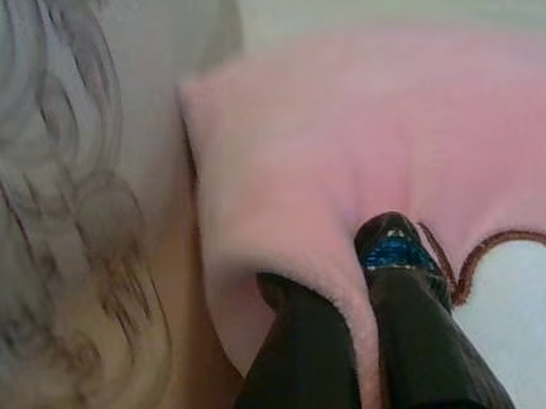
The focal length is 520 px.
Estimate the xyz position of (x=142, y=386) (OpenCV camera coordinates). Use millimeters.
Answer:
(-35, 49, 137)

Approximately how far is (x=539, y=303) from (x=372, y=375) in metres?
0.061

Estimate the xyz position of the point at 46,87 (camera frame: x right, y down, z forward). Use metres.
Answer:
(-0.056, -0.029, 0.133)

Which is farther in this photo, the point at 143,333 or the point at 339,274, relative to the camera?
the point at 143,333

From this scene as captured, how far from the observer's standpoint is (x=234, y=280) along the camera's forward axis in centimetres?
9.3

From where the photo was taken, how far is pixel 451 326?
0.069 m

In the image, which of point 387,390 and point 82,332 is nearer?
point 387,390

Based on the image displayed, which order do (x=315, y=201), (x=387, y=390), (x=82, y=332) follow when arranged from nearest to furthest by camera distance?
(x=387, y=390), (x=315, y=201), (x=82, y=332)

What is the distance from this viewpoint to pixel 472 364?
65mm

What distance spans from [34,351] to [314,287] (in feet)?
0.282

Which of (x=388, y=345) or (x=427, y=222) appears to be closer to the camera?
(x=388, y=345)

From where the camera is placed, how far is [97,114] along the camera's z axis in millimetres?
154

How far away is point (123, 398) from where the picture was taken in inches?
5.27

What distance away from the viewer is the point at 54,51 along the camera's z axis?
0.456ft

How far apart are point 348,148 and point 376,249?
3.8 cm

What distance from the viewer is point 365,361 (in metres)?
0.069

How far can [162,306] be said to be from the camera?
0.157m

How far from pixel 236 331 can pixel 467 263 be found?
5.5 cm

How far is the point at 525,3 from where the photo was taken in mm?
895

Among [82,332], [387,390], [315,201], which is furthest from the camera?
[82,332]

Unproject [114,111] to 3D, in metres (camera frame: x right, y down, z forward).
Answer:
(-0.048, -0.028, 0.162)

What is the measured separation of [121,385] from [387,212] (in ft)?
0.276
